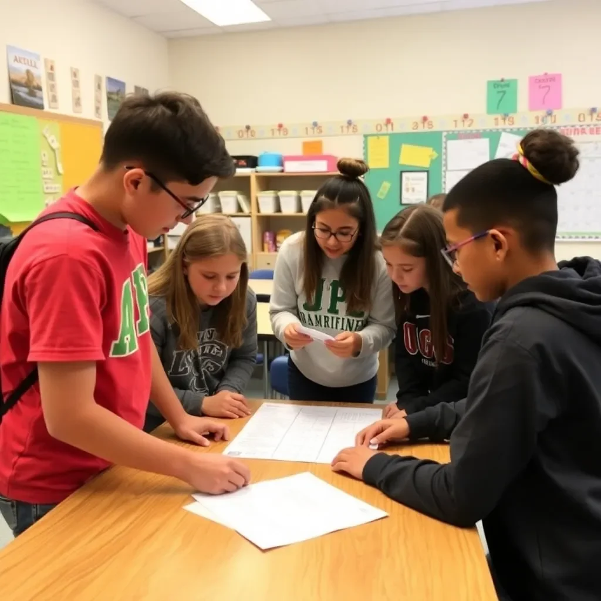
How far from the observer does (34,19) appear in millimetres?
3645

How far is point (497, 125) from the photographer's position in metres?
4.67

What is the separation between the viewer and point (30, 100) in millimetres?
3617

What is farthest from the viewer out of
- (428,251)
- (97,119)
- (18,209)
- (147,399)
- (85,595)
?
(97,119)

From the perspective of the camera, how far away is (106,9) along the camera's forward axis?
4363 millimetres

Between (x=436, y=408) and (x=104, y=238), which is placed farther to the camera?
(x=436, y=408)

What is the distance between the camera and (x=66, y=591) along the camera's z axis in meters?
0.82

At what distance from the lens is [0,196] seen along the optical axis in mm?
3326

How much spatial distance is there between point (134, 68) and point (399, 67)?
217 centimetres

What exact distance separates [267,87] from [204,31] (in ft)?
2.36

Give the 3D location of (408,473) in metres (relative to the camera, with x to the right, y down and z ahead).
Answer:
(0.20, 0.32, 1.10)

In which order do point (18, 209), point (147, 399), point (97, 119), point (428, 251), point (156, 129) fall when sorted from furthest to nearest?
point (97, 119) > point (18, 209) > point (428, 251) > point (147, 399) > point (156, 129)

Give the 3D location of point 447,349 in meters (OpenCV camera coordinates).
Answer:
(0.38, 0.13, 1.53)

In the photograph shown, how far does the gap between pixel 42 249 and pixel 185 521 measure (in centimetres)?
51

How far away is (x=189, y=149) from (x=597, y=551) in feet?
3.05

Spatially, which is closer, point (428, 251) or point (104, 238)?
point (104, 238)

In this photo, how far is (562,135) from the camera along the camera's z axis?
1.04 m

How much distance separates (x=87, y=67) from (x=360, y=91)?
7.01ft

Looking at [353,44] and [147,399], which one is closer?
[147,399]

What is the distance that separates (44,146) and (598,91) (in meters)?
3.99

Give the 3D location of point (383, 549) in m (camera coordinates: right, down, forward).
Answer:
(0.13, 0.39, 0.93)

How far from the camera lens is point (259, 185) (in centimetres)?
502

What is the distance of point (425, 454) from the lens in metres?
1.29
